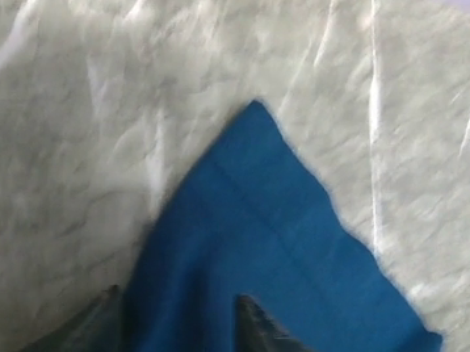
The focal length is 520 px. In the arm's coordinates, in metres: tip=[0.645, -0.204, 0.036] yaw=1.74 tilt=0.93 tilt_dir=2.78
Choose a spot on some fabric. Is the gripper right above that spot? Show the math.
Fabric: at (248, 226)
Where the gripper would land: (158, 296)
Error right in the picture: about 0.035 m
Error up in the picture: about 0.019 m
Picture right, in the arm's axes = (cos(yaw), sin(yaw)) = (cos(1.74), sin(1.74)) = (-0.168, 0.986)
Picture up, in the arm's axes = (-sin(yaw), cos(yaw)) = (-0.986, -0.168)
Move = error right * picture right + error up * picture up = 0.035 * (-0.168, 0.986) + 0.019 * (-0.986, -0.168) = (-0.025, 0.031) m
New position = tip + move = (0.645, -0.204) + (-0.025, 0.031) = (0.620, -0.173) m
Distance to move = sqrt((-0.025)^2 + 0.031^2) = 0.040 m
Lined up (within 0.02 m)? 0.040 >= 0.02, so no
